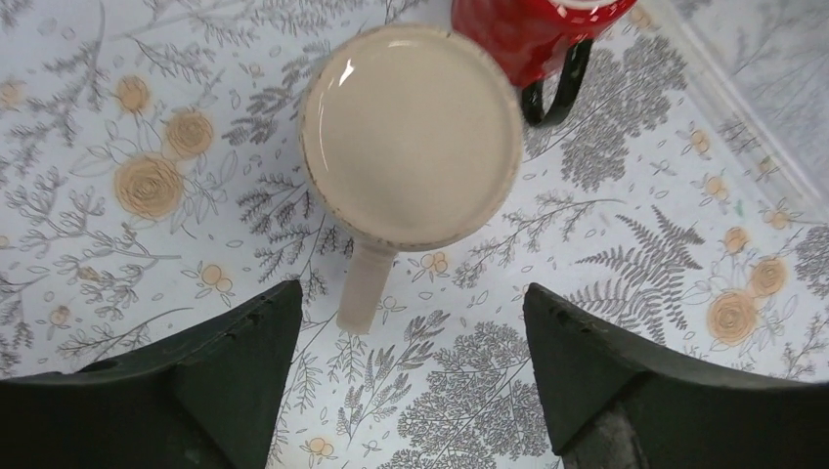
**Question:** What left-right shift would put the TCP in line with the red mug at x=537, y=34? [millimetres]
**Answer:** Right by 63 millimetres.

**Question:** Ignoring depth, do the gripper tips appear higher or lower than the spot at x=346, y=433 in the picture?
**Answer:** Higher.

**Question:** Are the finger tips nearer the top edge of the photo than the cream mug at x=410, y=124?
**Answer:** No.

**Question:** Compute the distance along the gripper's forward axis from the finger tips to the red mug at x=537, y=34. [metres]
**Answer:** Approximately 0.132 metres.

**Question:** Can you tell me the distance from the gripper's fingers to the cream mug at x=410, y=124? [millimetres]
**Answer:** Approximately 57 millimetres.

